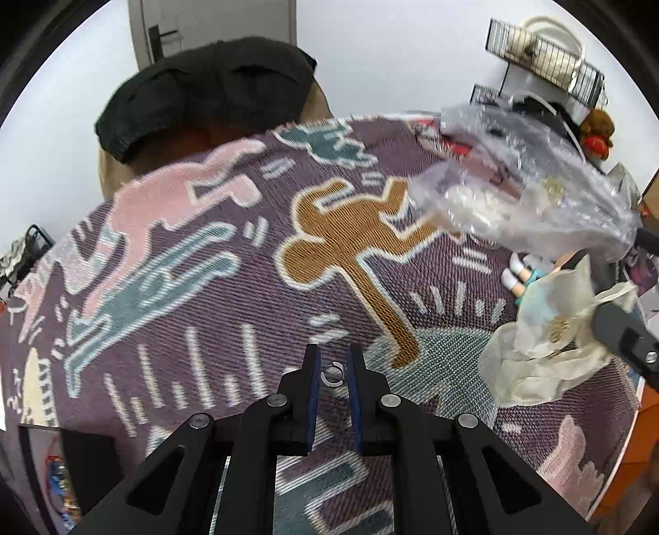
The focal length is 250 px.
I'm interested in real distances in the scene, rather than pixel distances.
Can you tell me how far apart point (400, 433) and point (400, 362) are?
102 mm

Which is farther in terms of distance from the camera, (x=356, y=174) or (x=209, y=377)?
(x=356, y=174)

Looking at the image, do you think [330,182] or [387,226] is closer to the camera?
[387,226]

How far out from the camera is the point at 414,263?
0.202 m

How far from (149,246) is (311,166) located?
19.7 cm

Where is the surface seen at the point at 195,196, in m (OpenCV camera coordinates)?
(-0.153, -0.102, 0.243)

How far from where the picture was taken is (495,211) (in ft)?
0.609

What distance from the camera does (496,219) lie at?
170 millimetres

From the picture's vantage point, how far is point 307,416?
0.244ft

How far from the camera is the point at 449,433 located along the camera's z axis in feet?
0.212

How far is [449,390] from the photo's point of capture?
15.0 centimetres

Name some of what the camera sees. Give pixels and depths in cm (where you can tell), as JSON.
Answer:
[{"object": "wire rack", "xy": [544, 53]}, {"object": "black garment", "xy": [205, 85], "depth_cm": 32.7}, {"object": "big clear plastic bag", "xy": [527, 197]}, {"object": "small silver ring", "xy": [332, 373]}, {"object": "pouch", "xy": [552, 332]}, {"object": "patterned purple cloth", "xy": [230, 296], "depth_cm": 18.2}]

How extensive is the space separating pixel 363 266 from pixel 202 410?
0.526 ft

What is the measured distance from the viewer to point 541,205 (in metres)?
0.156

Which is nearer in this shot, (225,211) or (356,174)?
(225,211)

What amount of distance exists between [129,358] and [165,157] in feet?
1.375

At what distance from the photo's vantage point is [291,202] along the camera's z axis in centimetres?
23.5

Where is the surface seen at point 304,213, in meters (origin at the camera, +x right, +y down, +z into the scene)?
(-0.025, -0.067, 0.226)
